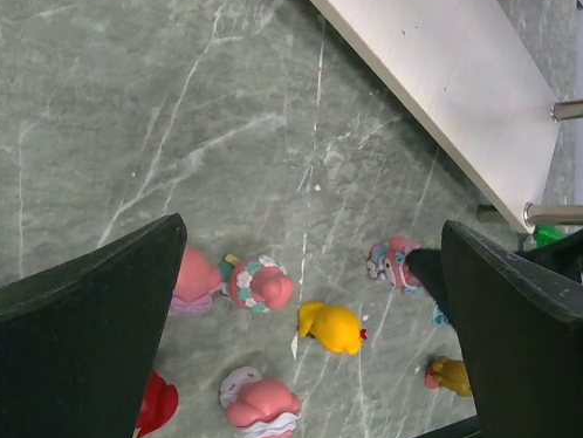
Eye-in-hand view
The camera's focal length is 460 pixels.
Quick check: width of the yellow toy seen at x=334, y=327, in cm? ~3.5 centimeters
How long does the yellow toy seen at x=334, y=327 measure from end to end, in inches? ~2.3 inches
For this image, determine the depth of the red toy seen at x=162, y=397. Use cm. ~27.6 centimeters
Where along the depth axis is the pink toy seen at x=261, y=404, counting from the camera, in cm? ~32.0 centimeters
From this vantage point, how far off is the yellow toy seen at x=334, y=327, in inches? ~14.6 inches
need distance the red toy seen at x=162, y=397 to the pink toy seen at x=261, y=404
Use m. ~0.075 meters
